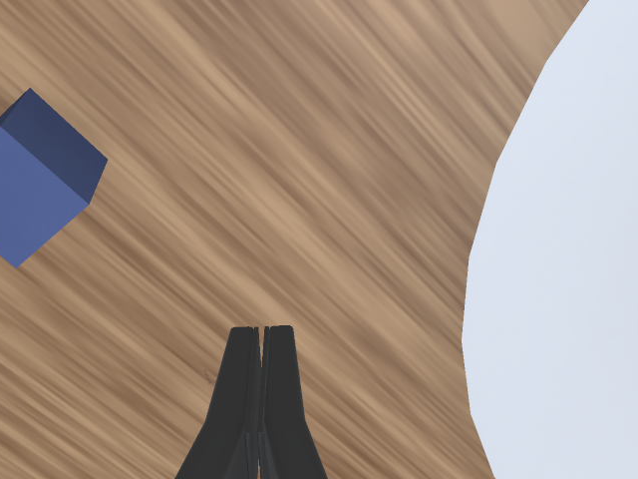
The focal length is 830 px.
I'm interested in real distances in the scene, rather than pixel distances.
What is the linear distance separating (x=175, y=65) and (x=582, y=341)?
104mm

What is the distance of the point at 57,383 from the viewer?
0.637ft

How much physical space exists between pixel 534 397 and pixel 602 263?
0.111 ft

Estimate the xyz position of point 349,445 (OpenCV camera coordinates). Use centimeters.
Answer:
(0.8, 5.1, 20.8)

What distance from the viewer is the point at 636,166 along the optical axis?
162mm

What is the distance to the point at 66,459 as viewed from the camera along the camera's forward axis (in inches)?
8.10

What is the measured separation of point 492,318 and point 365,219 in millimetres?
34

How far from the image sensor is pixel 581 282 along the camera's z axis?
0.17 metres

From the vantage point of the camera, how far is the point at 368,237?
0.588 ft

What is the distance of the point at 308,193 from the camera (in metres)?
0.17

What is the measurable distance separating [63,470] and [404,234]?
10.5 cm

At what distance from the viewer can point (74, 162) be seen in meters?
0.15

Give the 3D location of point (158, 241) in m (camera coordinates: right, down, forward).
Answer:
(-0.034, 0.001, 0.177)

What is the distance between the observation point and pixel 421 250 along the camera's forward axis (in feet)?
0.59
